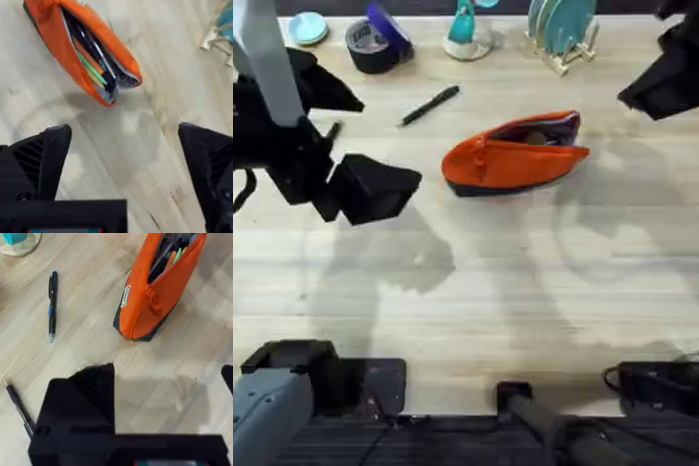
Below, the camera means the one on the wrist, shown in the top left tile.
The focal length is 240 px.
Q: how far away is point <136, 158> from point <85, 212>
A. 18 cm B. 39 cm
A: B. 39 cm
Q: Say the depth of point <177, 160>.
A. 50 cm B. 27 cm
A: A. 50 cm
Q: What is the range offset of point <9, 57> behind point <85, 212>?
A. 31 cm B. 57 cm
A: A. 31 cm
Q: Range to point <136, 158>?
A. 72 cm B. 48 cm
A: B. 48 cm
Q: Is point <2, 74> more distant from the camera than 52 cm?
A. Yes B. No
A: B. No
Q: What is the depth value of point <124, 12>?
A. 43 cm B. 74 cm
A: A. 43 cm
